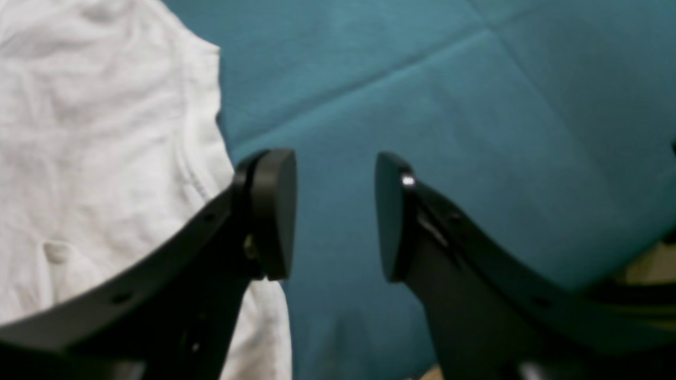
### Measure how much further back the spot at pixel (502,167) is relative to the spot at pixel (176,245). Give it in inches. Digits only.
4.6

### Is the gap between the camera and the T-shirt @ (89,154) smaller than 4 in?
Nope.

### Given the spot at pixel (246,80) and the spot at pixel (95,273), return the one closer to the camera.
spot at pixel (95,273)

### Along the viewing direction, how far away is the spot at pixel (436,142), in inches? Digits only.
7.7

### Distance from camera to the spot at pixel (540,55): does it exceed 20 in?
Nope.

